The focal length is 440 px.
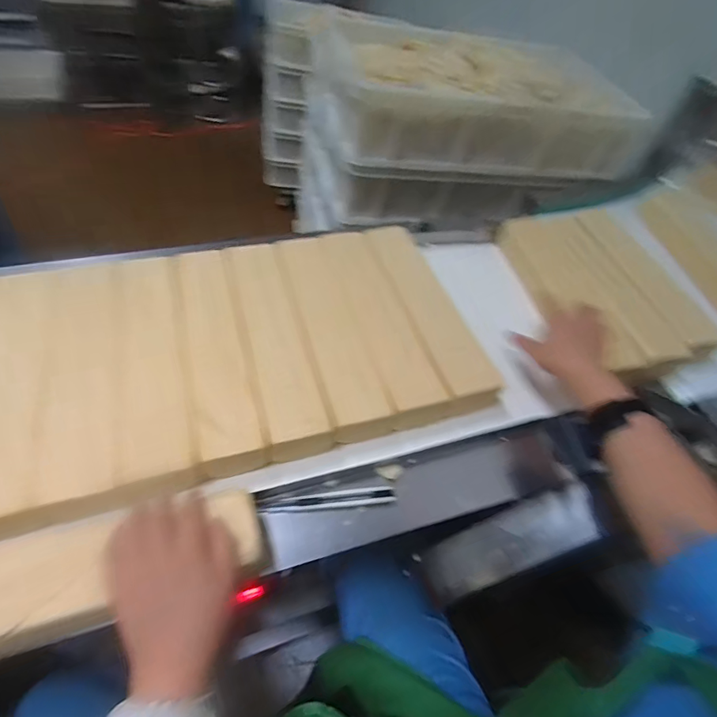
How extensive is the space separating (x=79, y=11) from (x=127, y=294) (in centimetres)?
233.0

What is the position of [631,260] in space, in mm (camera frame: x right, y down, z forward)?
(435, -156, 709)

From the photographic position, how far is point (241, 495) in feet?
1.502

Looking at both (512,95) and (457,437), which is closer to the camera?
(457,437)

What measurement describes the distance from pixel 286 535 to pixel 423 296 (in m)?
0.376

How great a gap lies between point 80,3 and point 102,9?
8.8 centimetres

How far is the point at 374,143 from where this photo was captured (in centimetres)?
82.0

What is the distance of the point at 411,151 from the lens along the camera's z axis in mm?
829

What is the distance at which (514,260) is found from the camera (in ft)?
2.507

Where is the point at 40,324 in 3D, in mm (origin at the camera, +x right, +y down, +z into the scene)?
(-397, -43, 555)

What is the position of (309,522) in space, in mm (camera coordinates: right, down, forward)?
(-54, 181, 491)

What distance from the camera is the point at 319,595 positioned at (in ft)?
3.198

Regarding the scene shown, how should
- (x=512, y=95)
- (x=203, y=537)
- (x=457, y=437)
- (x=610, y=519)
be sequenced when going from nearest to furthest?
1. (x=203, y=537)
2. (x=610, y=519)
3. (x=457, y=437)
4. (x=512, y=95)

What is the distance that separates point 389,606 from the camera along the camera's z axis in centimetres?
69.8

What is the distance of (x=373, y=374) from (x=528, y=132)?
0.664 m

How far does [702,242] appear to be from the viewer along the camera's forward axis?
773 mm

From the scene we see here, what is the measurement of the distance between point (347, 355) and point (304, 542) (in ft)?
0.769

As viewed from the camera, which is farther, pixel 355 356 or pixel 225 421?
pixel 355 356

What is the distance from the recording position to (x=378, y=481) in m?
0.526

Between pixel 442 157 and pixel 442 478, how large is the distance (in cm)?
62.5

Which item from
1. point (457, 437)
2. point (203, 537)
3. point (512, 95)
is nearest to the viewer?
point (203, 537)

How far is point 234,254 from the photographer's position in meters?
0.684

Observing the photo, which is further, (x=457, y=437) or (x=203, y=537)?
(x=457, y=437)
